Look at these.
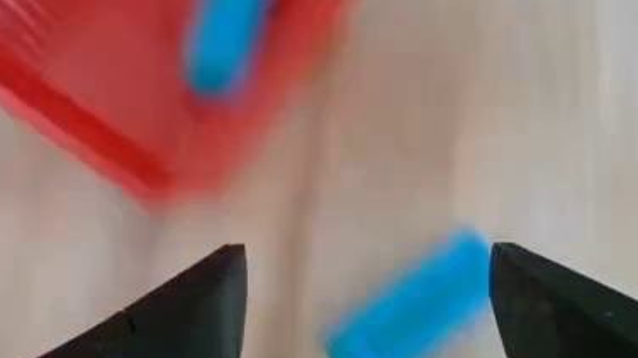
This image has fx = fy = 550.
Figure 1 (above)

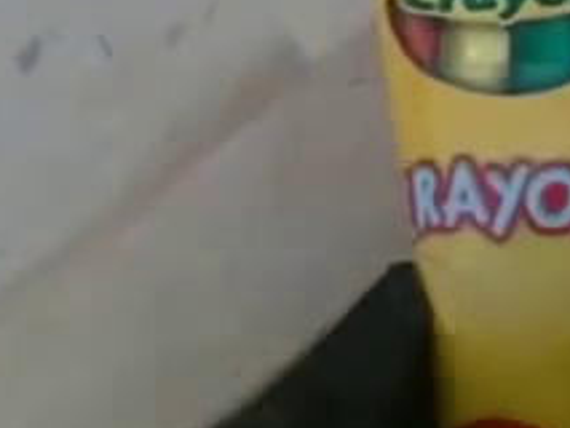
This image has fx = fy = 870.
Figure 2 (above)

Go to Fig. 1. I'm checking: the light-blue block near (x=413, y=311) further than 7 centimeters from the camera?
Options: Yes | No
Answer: Yes
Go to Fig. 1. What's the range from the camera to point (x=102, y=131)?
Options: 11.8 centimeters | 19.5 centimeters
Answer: 19.5 centimeters
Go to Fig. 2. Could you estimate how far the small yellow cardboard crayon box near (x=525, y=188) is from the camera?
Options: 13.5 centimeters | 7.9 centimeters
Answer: 7.9 centimeters
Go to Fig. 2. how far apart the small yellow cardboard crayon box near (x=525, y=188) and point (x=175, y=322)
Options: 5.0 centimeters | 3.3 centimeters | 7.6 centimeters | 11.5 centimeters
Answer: 5.0 centimeters
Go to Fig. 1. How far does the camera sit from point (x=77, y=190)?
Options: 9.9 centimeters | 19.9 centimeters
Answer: 19.9 centimeters
